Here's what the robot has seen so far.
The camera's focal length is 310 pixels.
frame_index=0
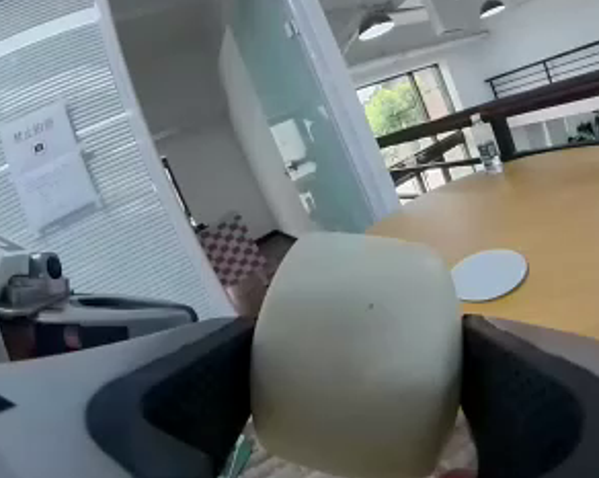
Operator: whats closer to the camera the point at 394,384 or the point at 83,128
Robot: The point at 394,384.
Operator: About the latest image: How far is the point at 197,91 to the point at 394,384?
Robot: ~4.50 meters.
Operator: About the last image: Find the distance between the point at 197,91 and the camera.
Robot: ~3.86 meters.
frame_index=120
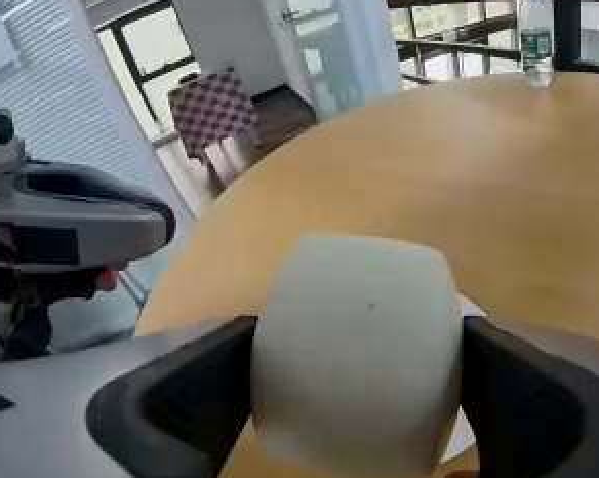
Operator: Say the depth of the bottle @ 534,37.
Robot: ~0.40 meters.
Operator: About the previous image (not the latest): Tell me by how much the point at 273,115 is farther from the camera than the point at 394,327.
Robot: ~2.11 meters.
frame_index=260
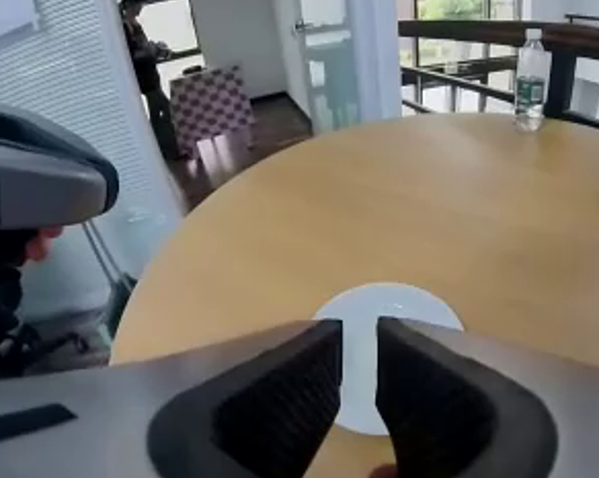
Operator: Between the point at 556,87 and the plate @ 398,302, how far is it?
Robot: ~0.74 meters.
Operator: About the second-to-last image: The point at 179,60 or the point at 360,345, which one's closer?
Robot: The point at 360,345.
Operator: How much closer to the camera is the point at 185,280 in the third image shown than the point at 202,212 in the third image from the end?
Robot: 3.98 meters.
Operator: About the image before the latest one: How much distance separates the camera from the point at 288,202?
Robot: ~0.49 meters.
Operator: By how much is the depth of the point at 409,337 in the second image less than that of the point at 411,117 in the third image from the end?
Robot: 5.39 meters.
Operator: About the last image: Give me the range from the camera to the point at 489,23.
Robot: ~0.68 meters.
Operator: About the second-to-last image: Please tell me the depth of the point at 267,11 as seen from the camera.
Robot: ~3.09 meters.
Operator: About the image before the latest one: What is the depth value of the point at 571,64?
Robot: ~0.47 meters.
